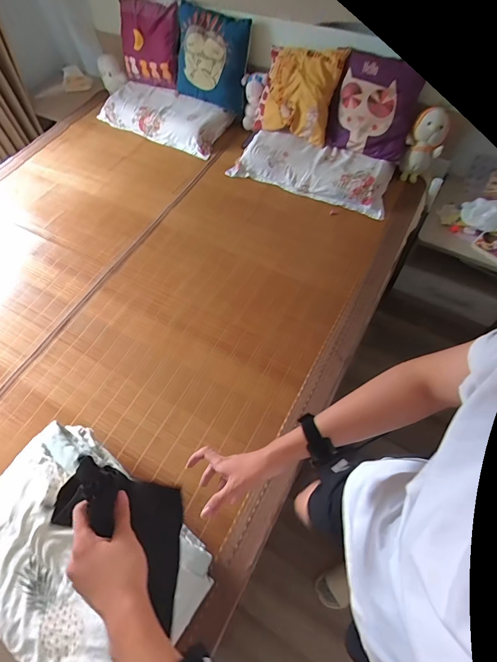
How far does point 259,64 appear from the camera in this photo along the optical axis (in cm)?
160.3

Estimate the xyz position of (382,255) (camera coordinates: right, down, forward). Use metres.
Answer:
(0.508, -0.285, 1.363)

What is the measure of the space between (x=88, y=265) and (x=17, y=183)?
2.178ft

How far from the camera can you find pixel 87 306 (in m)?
1.25

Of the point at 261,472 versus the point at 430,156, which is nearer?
the point at 261,472

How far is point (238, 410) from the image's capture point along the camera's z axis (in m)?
1.03

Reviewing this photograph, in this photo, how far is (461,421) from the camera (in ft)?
1.12

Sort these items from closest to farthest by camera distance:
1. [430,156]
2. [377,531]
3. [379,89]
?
[377,531], [379,89], [430,156]

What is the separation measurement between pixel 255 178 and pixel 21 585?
1.47m

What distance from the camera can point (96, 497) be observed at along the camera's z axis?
15.94 inches

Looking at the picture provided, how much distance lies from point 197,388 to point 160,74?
6.022 feet

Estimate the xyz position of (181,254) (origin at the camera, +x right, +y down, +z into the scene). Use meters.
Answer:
(-0.250, -0.286, 1.349)

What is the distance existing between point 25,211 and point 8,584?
4.589 ft

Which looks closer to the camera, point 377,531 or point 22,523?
point 377,531

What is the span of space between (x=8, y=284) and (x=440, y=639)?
153.8cm

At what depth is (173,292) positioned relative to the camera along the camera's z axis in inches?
49.26

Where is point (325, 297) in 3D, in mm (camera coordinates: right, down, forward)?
(259, -113, 1209)

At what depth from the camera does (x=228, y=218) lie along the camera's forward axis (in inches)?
54.81

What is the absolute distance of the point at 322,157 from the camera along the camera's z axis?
1.37 metres

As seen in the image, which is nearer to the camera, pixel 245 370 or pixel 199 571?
pixel 199 571

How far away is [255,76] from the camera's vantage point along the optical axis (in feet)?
5.25

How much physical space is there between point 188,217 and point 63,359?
2.300 feet

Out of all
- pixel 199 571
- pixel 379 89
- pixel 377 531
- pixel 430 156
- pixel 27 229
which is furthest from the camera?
pixel 27 229
